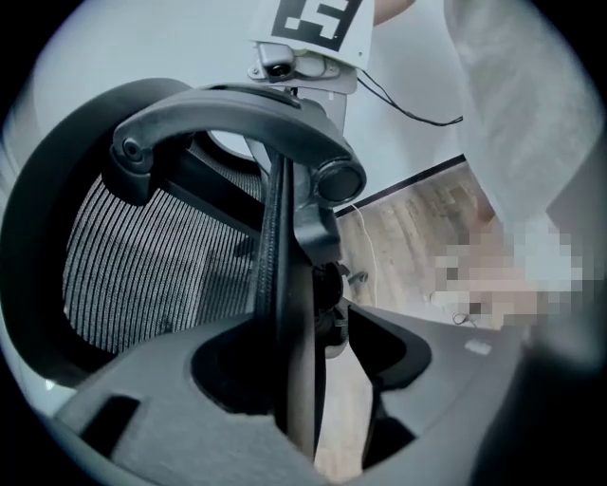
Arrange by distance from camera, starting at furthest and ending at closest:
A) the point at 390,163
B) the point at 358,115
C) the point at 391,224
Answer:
the point at 391,224
the point at 390,163
the point at 358,115

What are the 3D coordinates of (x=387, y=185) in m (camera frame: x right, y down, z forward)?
(0.683, -0.478, 1.056)

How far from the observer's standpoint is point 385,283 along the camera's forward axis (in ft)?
3.137

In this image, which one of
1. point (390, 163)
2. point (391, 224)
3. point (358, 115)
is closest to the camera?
point (358, 115)

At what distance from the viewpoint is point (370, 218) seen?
1191 millimetres

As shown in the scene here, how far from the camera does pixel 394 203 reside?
1.079 m

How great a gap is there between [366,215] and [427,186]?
0.581 metres

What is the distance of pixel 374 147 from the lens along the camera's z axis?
30.87 inches

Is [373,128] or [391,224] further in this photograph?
[391,224]

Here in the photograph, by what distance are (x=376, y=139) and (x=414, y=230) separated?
69.8 centimetres

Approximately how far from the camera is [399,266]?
3.034 feet

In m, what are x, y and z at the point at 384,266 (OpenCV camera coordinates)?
(0.599, 0.179, 0.998)

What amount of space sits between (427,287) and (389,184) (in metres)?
0.839

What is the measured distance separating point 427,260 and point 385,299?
1.321 feet

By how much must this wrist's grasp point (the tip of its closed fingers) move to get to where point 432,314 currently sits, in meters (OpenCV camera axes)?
(0.806, 0.411, 0.576)

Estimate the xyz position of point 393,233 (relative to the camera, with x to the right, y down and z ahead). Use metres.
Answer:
(0.690, -0.076, 1.026)

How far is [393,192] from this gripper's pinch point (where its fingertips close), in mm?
1341

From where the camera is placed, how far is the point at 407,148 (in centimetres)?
76.3

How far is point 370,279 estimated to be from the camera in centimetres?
104.0

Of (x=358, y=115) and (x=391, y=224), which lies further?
(x=391, y=224)

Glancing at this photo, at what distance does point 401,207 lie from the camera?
1.029 m

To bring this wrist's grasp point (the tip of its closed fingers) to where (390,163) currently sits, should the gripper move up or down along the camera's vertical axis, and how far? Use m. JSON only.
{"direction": "up", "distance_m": 0.631}

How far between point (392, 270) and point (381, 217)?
446 mm

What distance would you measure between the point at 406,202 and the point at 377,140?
1.822ft

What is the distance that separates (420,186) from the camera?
95.6cm
